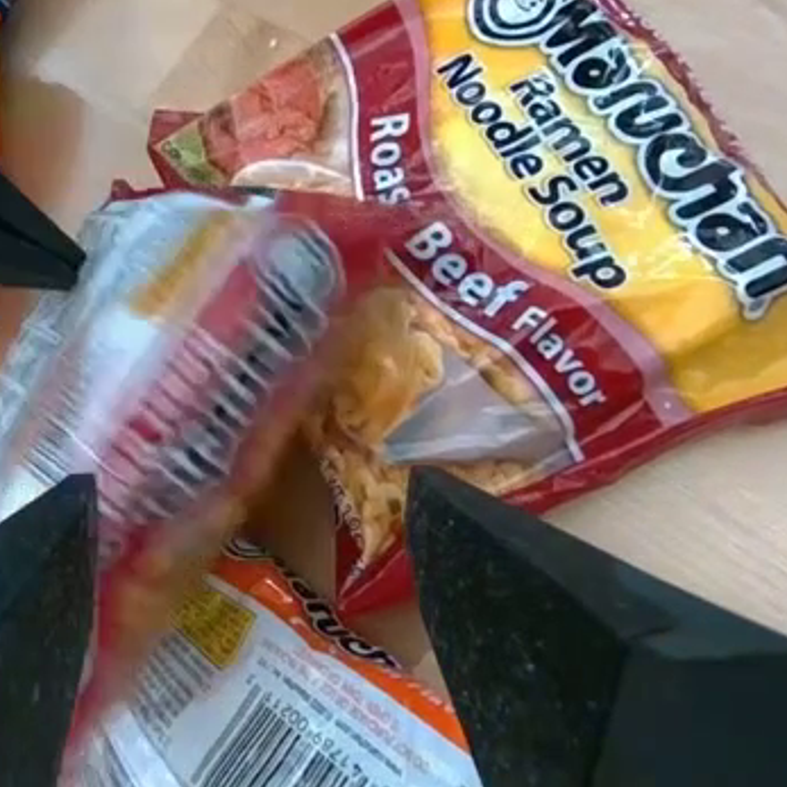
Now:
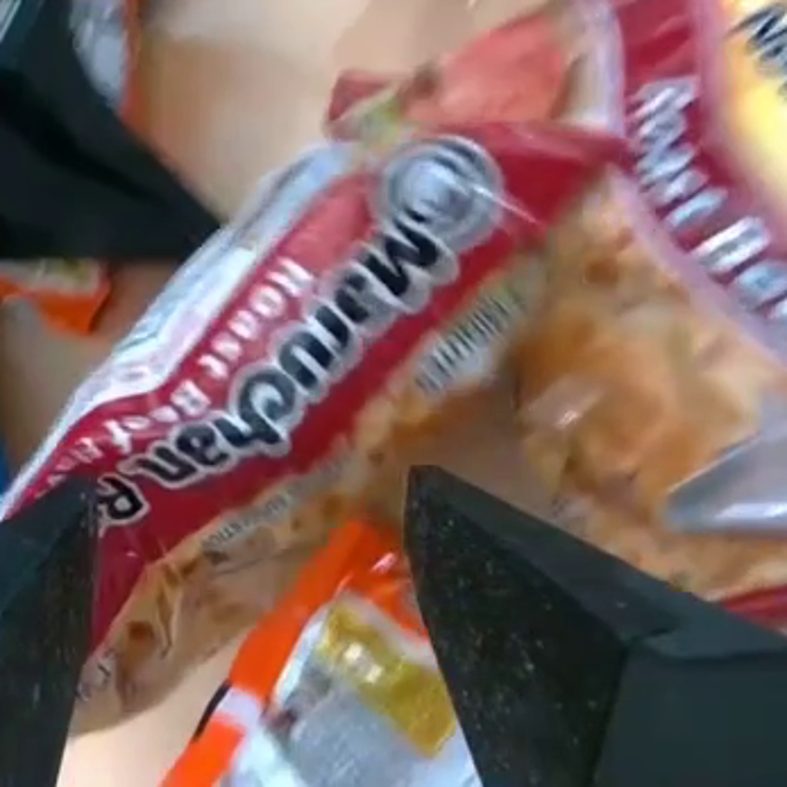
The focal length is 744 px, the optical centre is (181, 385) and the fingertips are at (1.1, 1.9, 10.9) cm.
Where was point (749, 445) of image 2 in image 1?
[437, 394]
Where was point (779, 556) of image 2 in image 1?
[475, 478]
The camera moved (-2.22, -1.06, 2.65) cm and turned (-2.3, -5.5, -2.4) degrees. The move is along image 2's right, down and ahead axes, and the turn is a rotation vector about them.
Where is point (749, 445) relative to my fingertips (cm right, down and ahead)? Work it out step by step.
Same point in image 1: (437, 394)
Lens distortion: small
Corrected for the turn = (437, 394) rotated by (2.3, 5.5, 2.4) degrees = (520, 377)
Shift in x = 520 − 749 = -229 px
Pixels from centre = 520 − 181 = 339 px
Depth = (focal length × move right − pixels from centre × move ahead) / shift = (744 × (-2.22) − 339 × 2.65) / (-229) = (-1651.68 − 898.35) / (-229) = -2550.03 / (-229) = 11.1 cm
Right of the camera = (x − centre x) × depth / focal length = (749 − 181) × 11.1 / 744 = 8.5 cm
Down from the camera = (y − centre y) × depth / focal length = (445 − 385) × 11.1 / 744 = 0.9 cm
Offset = (right, down, depth) − fingertips = (8.5, 0.9, 11.1) − (1.1, 1.9, 10.9) = (7.4, -1.0, 0.2) cm
Is that point where the fingertips would close? no
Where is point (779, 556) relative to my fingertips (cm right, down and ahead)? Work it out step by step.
Same point in image 1: (475, 478)
Lens distortion: small
Corrected for the turn = (475, 478) rotated by (2.3, 5.5, 2.4) degrees = (556, 465)
Shift in x = 556 − 779 = -223 px
Pixels from centre = 556 − 181 = 375 px
Depth = (focal length × move right − pixels from centre × move ahead) / shift = (744 × (-2.22) − 375 × 2.65) / (-223) = (-1651.68 − 993.75) / (-223) = -2645.43 / (-223) = 11.9 cm
Right of the camera = (x − centre x) × depth / focal length = (779 − 181) × 11.9 / 744 = 9.6 cm
Down from the camera = (y − centre y) × depth / focal length = (556 − 385) × 11.9 / 744 = 2.7 cm
Offset = (right, down, depth) − fingertips = (9.6, 2.7, 11.9) − (1.1, 1.9, 10.9) = (8.5, 0.8, 1.0) cm
Is that point where the fingertips would close? no
